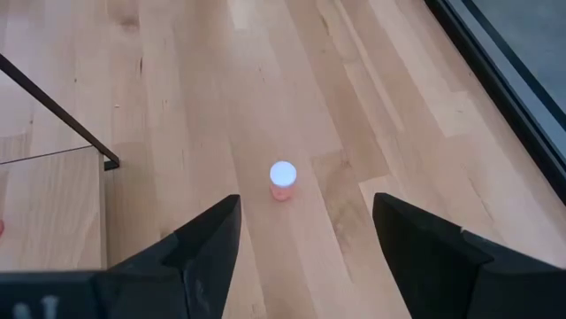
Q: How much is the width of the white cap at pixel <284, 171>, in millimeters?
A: 26 millimeters
